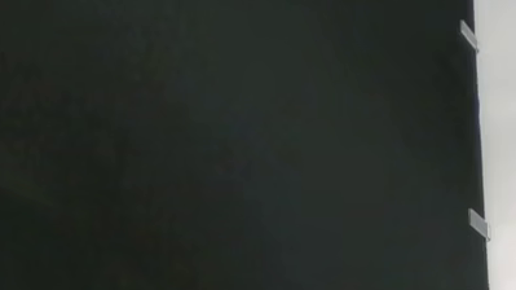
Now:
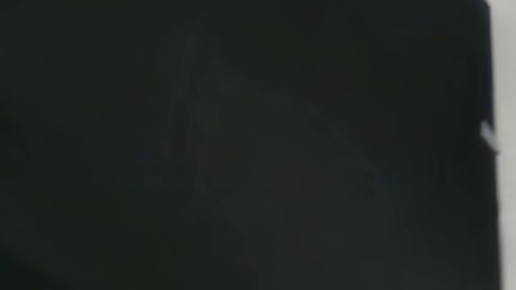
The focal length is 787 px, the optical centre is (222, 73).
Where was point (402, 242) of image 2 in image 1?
[381, 146]
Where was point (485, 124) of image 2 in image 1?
[464, 24]
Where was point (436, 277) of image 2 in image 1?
[416, 178]
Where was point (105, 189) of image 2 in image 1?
[71, 112]
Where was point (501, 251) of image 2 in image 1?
[480, 148]
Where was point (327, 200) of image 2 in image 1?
[304, 109]
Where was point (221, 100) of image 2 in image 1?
[189, 14]
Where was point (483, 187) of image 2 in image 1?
[461, 86]
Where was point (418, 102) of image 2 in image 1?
[395, 5]
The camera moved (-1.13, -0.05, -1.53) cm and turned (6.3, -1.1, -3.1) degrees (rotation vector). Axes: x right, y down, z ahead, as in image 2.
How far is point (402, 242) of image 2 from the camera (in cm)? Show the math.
Match in image 1: (381, 146)
Lens distortion: small
Without the rotation = (381, 146) rotated by (-6.3, 1.1, 3.1) degrees = (393, 244)
Parallax in x = 393 − 402 = -9 px, too small to triangulate
Depth ≈ 72.5 cm
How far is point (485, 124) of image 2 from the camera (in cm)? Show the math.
Match in image 1: (464, 24)
Lens distortion: small
Without the rotation = (464, 24) rotated by (-6.3, 1.1, 3.1) degrees = (481, 124)
Parallax in x = 481 − 485 = -4 px, too small to triangulate
Depth ≈ 99.7 cm
